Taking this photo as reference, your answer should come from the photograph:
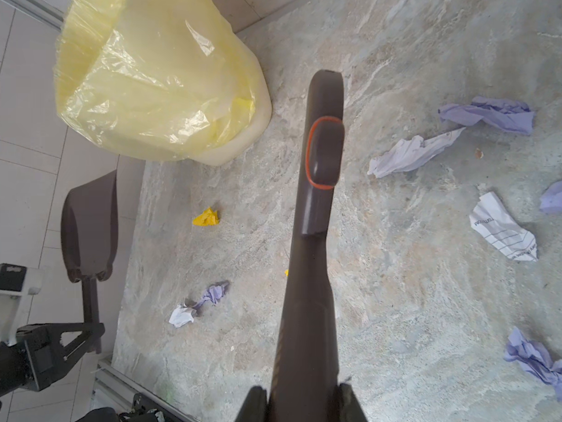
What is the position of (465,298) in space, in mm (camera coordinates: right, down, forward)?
(196, 87, 313)

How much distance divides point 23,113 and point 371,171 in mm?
763

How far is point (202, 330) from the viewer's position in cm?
56.5

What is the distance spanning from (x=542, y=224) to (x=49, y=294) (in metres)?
0.91

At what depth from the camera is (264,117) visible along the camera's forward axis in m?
0.54

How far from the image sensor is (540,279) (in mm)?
278

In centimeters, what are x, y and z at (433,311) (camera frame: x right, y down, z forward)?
(17.0, 10.6, 33.0)

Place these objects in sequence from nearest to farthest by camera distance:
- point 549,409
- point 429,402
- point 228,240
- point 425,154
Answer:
point 549,409, point 429,402, point 425,154, point 228,240

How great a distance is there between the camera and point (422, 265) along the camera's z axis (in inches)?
13.68

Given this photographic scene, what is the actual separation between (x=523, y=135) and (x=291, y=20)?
43.7 centimetres

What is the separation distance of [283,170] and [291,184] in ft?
0.10

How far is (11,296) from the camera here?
38.3 centimetres

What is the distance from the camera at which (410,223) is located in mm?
366

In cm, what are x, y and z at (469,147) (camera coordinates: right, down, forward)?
(21.4, -6.5, 34.3)

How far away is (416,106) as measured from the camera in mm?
394

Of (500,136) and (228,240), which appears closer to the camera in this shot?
(500,136)

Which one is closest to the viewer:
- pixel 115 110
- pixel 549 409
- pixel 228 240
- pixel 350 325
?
pixel 549 409

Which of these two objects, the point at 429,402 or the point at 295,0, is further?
the point at 295,0

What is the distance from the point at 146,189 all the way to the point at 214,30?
19.06 inches

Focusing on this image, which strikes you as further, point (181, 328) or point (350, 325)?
point (181, 328)

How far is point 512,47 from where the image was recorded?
33.8cm

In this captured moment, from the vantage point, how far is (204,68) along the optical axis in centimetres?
42.0

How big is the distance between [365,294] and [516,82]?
0.28m
